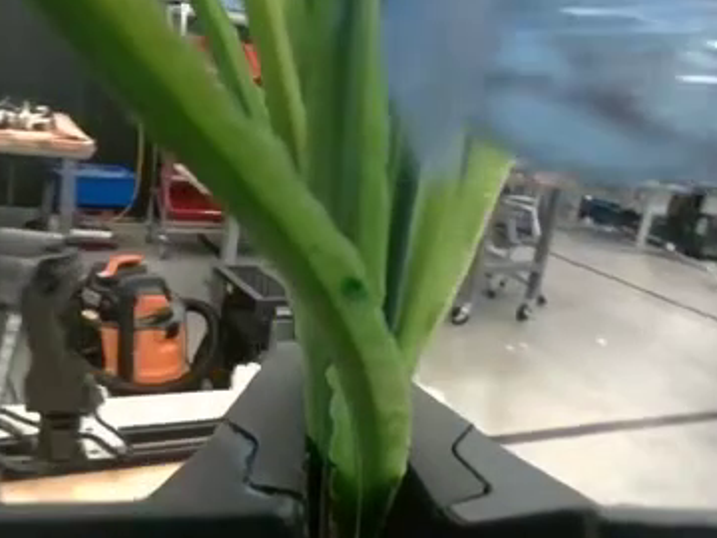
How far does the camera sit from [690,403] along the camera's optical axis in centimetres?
365.0

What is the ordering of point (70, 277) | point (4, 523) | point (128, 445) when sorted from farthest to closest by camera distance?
point (128, 445) > point (70, 277) > point (4, 523)

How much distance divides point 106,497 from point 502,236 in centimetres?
406.9

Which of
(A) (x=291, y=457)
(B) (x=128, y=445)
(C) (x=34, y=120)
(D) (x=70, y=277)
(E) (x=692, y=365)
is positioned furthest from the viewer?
(E) (x=692, y=365)

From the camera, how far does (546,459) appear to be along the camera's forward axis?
9.299ft

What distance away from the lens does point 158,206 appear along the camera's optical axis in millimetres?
4226

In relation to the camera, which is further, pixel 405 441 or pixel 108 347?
pixel 108 347

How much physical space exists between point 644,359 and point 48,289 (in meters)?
4.119

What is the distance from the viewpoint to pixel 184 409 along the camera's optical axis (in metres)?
0.983

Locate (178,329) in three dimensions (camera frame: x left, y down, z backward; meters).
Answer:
(0.701, 0.235, -2.422)

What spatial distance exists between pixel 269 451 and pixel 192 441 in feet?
2.943

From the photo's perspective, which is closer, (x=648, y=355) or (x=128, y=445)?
(x=128, y=445)

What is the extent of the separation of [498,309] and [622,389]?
1.076m

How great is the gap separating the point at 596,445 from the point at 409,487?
323.0cm

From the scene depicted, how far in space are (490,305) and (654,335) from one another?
107.1 cm

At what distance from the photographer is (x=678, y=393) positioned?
373.8cm

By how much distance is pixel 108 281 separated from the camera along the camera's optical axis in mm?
2240

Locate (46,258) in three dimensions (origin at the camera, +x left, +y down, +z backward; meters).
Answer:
(0.288, -0.010, -0.558)

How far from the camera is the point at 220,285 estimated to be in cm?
279.6

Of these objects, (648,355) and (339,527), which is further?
(648,355)

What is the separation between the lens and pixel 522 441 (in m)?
2.928

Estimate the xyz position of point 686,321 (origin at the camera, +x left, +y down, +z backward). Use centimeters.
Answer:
(-233.4, 37.7, -504.0)

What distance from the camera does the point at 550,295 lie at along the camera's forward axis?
199.42 inches
